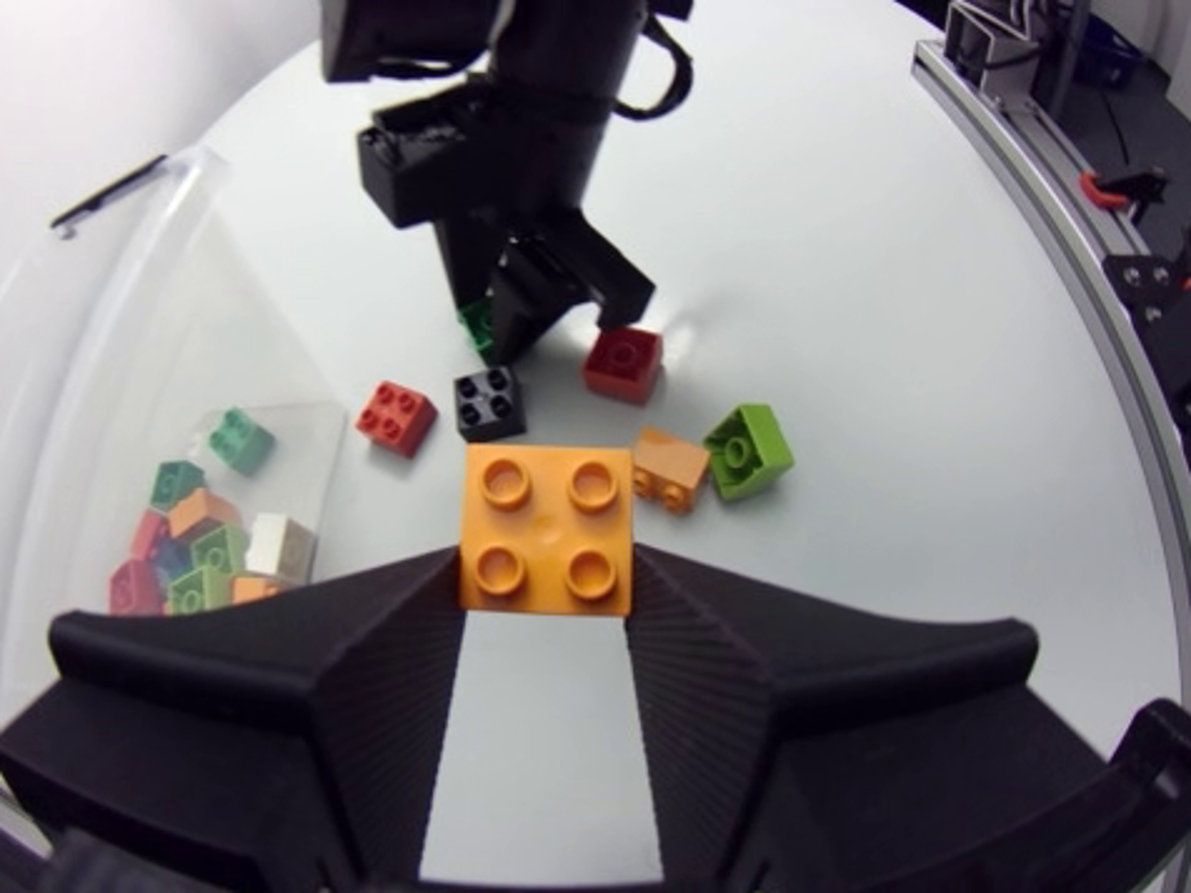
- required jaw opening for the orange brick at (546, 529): 0.029m
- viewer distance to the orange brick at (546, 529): 0.095m
